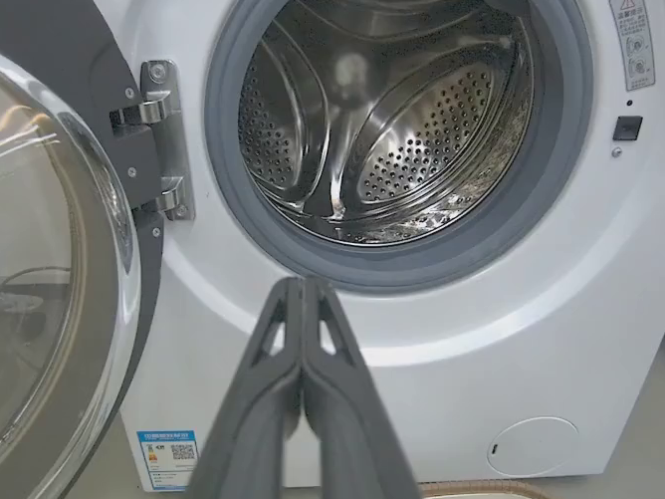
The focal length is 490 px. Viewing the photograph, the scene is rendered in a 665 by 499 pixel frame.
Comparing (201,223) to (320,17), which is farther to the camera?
(320,17)

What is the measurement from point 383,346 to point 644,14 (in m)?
0.382

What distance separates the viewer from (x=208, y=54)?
1.306ft

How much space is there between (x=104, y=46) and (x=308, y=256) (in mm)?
255

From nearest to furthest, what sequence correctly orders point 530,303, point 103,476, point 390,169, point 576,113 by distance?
point 576,113
point 530,303
point 103,476
point 390,169

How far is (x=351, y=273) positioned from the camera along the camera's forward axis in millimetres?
499

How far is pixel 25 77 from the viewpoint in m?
0.250

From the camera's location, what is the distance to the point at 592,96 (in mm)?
427

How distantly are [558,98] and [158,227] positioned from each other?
362mm

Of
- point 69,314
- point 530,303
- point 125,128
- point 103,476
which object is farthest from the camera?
point 103,476

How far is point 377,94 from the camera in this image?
78.1 centimetres

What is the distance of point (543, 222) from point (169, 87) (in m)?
0.367

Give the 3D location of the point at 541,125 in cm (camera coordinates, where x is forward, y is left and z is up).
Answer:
(45.7, -19.1, 11.3)

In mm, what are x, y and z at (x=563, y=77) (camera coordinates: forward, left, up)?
(418, -194, 145)

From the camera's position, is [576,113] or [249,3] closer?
[249,3]

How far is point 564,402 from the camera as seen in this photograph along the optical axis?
0.570 metres

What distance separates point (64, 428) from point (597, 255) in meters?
0.493

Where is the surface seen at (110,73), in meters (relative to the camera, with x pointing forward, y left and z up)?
(0.333, 0.155, 0.123)

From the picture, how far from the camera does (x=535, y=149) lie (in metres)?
0.470

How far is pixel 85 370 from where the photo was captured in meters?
0.326

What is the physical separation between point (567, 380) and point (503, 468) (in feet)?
0.509

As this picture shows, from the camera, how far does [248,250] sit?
478mm
